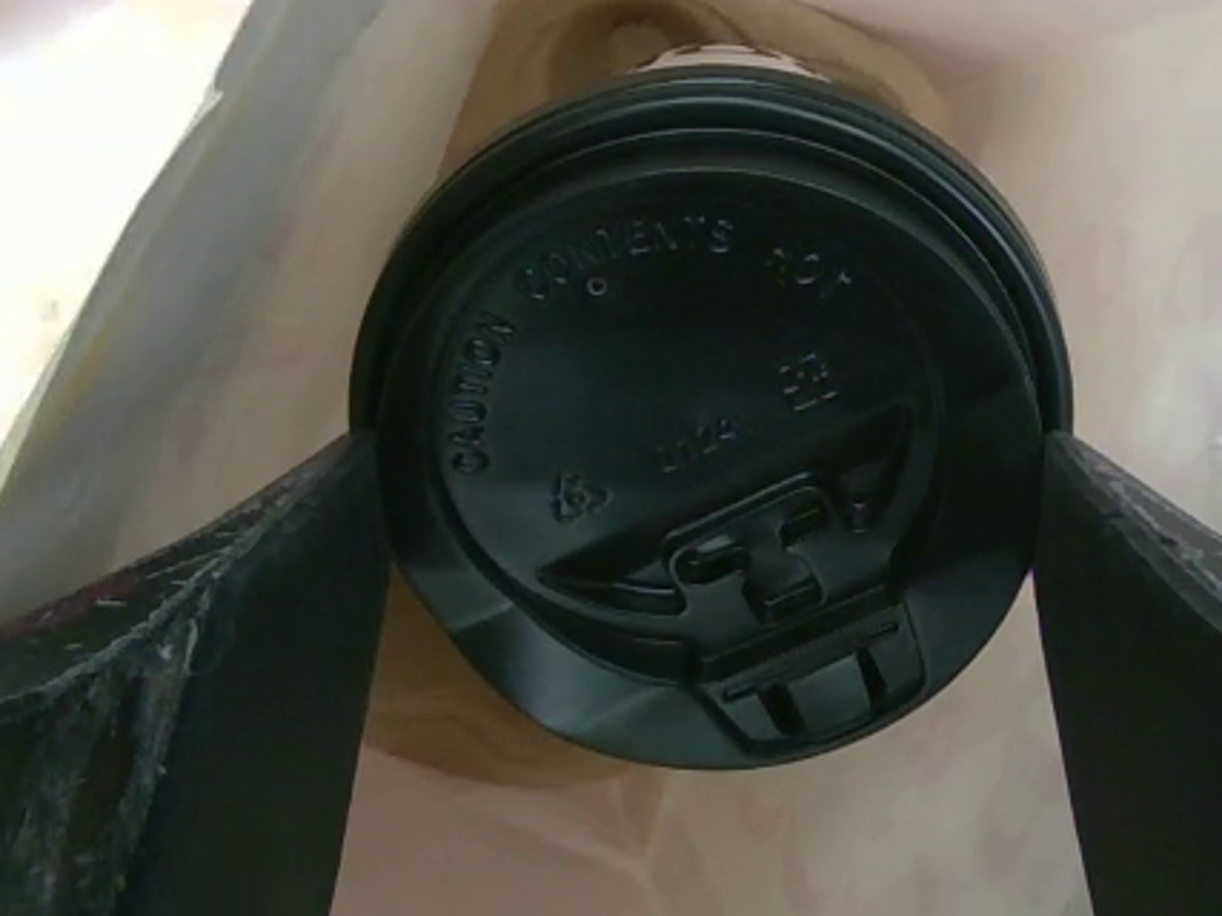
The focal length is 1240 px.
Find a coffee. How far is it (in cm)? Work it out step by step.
Position in the image: (696, 353)
Opposite edges: (616, 82), (821, 750)
Size in pixels = sqrt((821 - 616)^2 + (750 - 82)^2) = 699 px
Real size ≈ 8.4 cm
Depth = focal length * real size / size in pixels = 1240 * 8.4 / 699 = 14.9 cm
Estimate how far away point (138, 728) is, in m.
0.079
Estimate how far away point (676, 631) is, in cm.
14.9
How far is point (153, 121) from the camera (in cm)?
32.2
